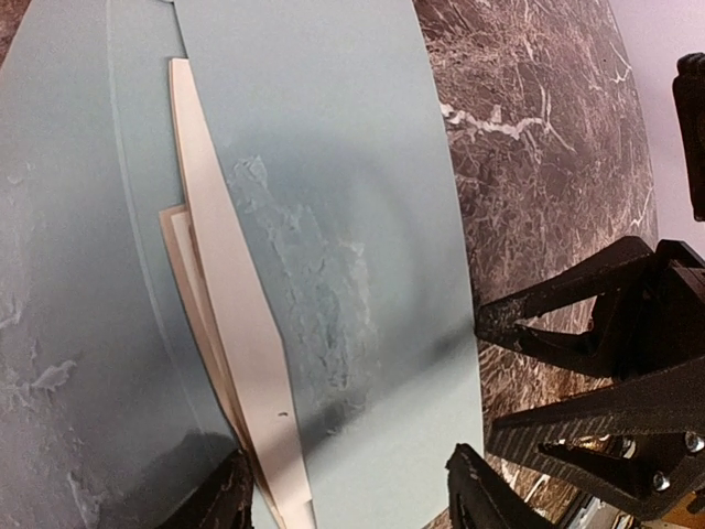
### Say the depth of the surface at (x=364, y=254). Round it.
Around 0.11 meters.

### how far between the surface at (x=392, y=162) and the surface at (x=386, y=368)
Round it.
Estimated: 0.07 meters.

### Give me the range from the camera to the surface at (x=144, y=129). Round it.
About 0.08 meters.

### Where along the depth axis is the surface at (x=163, y=477), counting from the camera? Round it.
About 0.08 meters.

### Find the depth of the surface at (x=386, y=368). Round it.
Roughly 0.12 meters.

